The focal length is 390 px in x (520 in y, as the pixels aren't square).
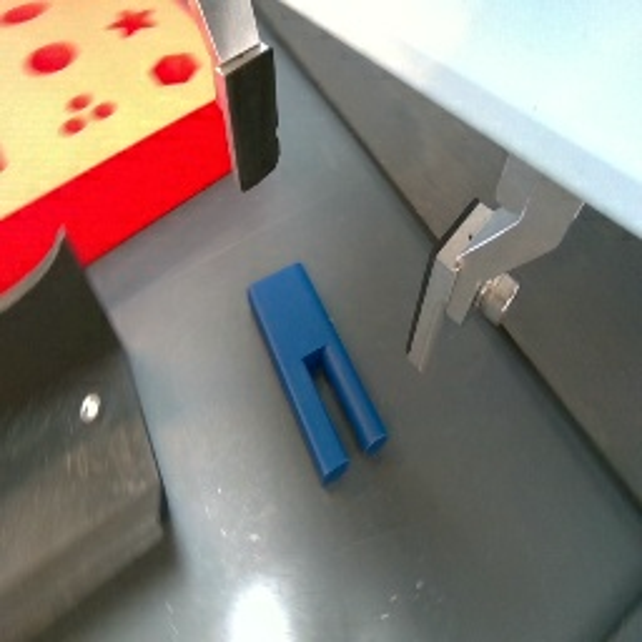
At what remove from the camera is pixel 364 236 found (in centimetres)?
28.1

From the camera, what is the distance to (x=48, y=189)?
227 mm

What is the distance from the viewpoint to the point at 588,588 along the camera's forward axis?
18.3cm

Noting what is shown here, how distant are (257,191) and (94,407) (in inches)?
6.37

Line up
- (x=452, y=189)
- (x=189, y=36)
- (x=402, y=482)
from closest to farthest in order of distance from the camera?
(x=402, y=482)
(x=452, y=189)
(x=189, y=36)

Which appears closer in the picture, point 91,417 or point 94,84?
point 91,417

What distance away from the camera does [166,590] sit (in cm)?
18.1

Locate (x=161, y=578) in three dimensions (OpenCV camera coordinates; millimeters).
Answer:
(-72, 91, 183)

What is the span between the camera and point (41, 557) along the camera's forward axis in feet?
0.59

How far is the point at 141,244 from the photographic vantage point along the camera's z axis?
27.5cm

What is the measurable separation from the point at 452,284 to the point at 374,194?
0.653 ft

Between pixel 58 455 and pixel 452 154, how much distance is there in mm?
273

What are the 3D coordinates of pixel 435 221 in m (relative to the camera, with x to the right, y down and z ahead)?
(0.085, -0.052, 0.272)

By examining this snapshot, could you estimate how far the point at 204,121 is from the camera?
0.893 feet

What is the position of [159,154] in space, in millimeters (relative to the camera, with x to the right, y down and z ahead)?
(-104, -84, 261)

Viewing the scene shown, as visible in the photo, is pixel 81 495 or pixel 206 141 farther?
pixel 206 141

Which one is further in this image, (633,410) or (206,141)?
(206,141)

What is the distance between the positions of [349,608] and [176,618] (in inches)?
3.10

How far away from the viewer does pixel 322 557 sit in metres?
0.19

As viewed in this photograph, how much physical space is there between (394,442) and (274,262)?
0.12 metres

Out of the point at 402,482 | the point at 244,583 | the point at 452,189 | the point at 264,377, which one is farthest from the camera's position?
the point at 452,189

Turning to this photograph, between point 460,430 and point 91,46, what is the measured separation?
334 millimetres

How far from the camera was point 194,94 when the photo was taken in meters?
0.27
